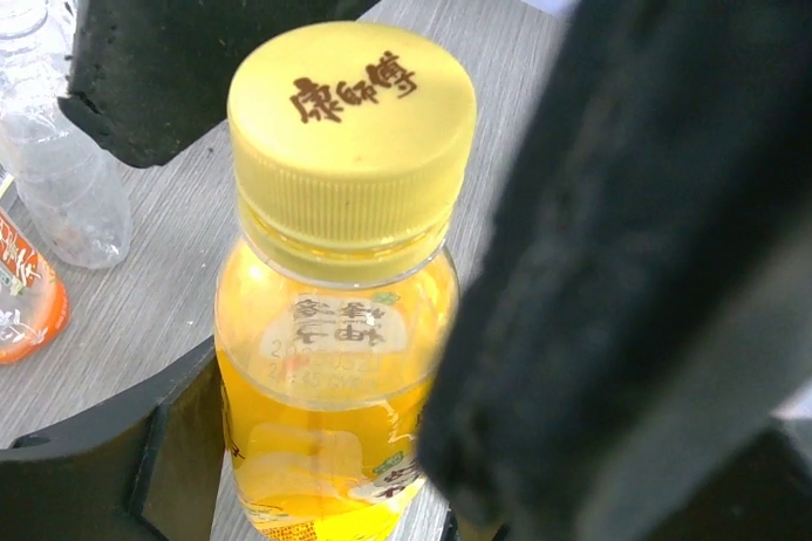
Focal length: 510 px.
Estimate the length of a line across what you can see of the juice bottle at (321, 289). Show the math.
True size ≈ 4.5 cm
Endpoints: (218, 283), (456, 299)
Size in the image = √((456 - 218)² + (299 - 283)²) = 239 px
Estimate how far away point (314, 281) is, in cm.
7.5
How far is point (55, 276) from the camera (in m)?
0.315
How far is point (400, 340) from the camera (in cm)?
9.0
